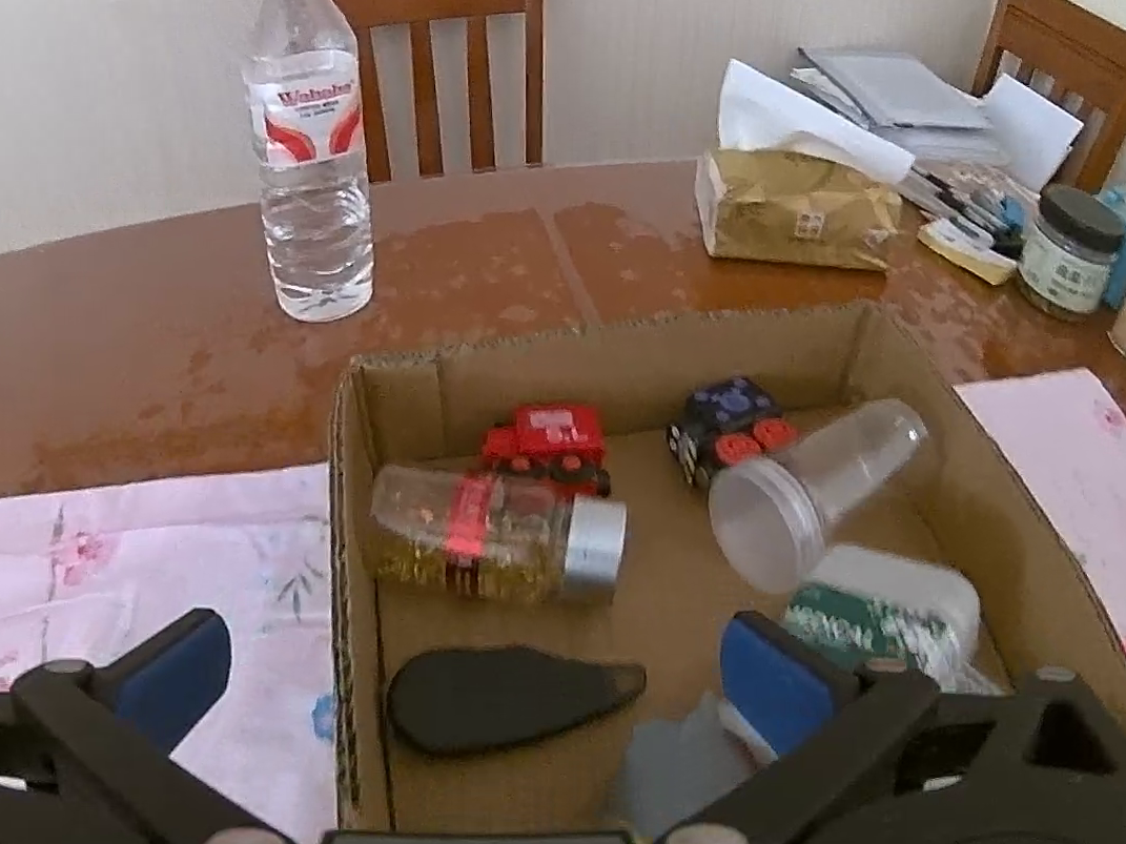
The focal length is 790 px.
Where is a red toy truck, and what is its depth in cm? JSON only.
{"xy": [546, 440], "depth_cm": 31.8}
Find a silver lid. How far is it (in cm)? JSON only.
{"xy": [598, 521], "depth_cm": 26.9}
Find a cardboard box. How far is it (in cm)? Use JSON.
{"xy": [971, 516], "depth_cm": 27.2}
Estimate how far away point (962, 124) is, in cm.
95.3
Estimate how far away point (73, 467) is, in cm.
37.5
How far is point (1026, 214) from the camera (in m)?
0.51
